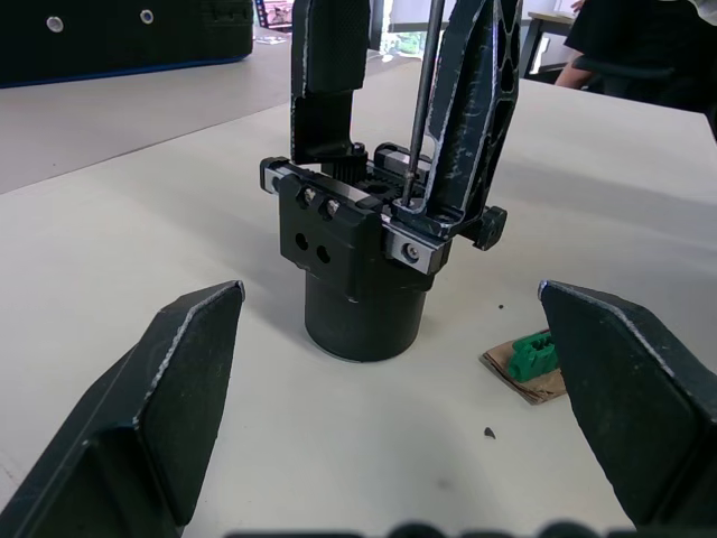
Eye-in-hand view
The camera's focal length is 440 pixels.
Give me the depth of pixel (334,304). A rough figure will do. Write numbers in words.
fifteen centimetres
Can you measure pixel (191,404) to pixel (331,470)? A rough figure will do. Write numbers in words.
seven centimetres
Along the viewing direction, how far away is pixel (350,294)? A rough figure will do. Write numbers in words.
thirteen centimetres
Could you estimate how far pixel (331,470) is from the camera? A rough figure will do. Write numbers in words.
thirteen centimetres
Report the point-to-point distance between pixel (651,349) and pixel (315,71). A rough figure will do. Write numbers in words.
twelve centimetres
camera to pixel (315,71) distance pls
A rough figure will do. Write numbers in words.
fourteen centimetres
From this vantage point, how far off is pixel (191,404)? A rough figure will do. Write numbers in words.
seven centimetres
What's the camera depth reading for pixel (651,349)? A rough figure will do. Write numbers in words.
seven centimetres
